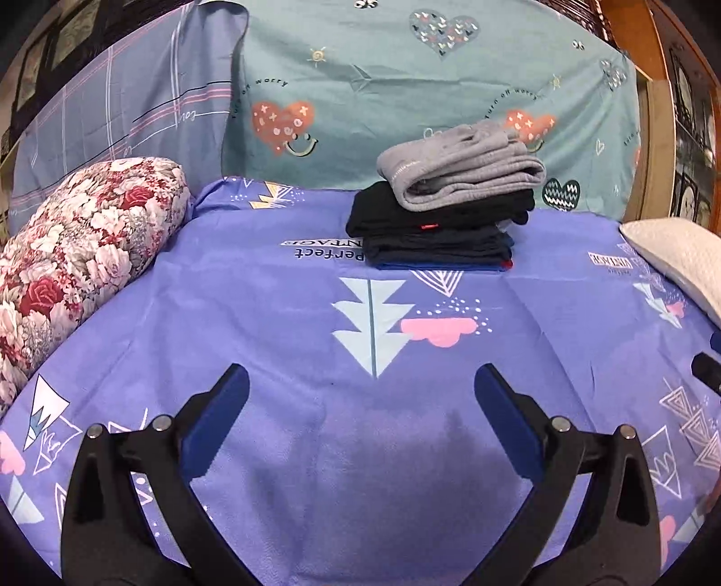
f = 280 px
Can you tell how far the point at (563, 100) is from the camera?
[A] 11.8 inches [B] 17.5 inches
[B]
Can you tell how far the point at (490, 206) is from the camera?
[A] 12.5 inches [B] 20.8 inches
[A]
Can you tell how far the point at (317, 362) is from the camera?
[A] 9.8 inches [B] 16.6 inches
[A]
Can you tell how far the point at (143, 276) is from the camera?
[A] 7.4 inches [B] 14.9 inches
[B]
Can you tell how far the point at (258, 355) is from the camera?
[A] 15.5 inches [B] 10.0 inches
[B]
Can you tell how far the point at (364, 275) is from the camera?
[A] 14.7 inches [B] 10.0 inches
[A]
